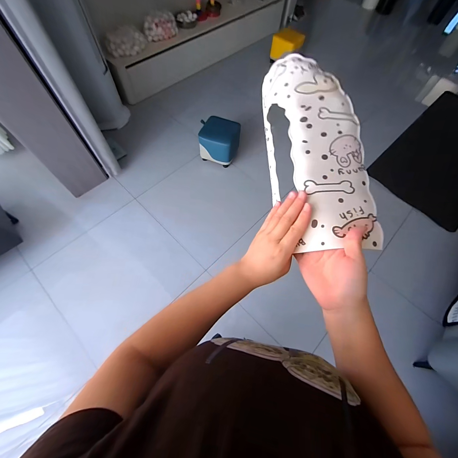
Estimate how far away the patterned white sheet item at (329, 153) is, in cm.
44.9
